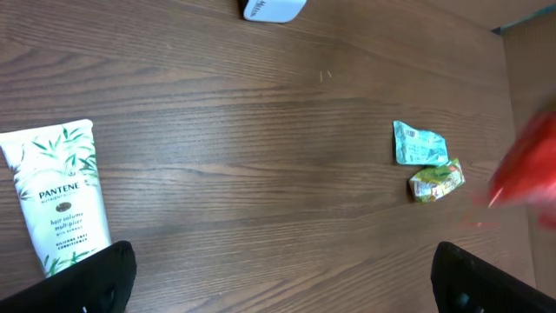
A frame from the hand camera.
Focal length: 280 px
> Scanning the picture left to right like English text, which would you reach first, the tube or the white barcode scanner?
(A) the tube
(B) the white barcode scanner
(A) the tube
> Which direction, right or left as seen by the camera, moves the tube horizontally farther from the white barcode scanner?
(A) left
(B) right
(A) left
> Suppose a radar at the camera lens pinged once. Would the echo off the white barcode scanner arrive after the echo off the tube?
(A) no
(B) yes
(B) yes
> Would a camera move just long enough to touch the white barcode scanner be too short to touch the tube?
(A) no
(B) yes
(A) no
